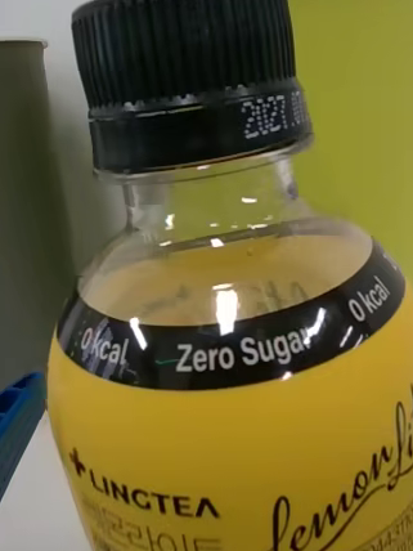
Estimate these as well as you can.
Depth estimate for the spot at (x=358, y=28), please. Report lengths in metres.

0.195 metres.

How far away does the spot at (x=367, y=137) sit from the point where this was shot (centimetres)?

22.0 centimetres.

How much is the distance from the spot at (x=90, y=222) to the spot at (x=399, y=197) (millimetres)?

278 millimetres.

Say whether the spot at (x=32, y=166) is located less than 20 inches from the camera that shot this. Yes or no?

Yes.

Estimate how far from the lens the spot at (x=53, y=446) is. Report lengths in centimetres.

31.6 centimetres.

